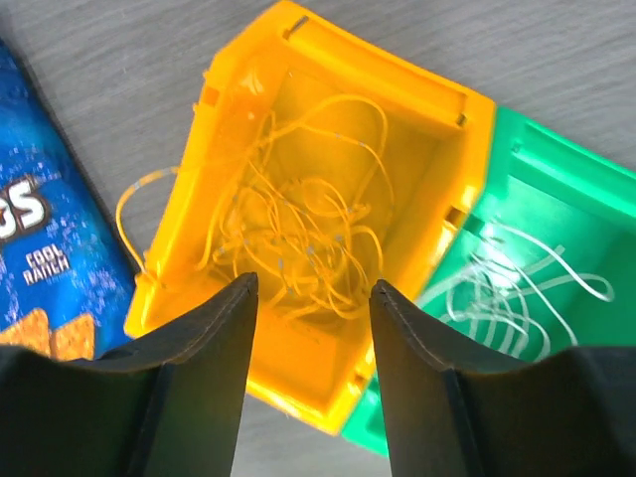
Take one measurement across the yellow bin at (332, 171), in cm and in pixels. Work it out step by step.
Real size ~ 11.7 cm
Edges: (185, 155), (429, 276)
Apparent size = sqrt((429 - 185)**2 + (276 - 155)**2) = 272 px
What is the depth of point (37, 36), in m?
0.235
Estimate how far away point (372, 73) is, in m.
0.183
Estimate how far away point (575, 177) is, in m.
0.185
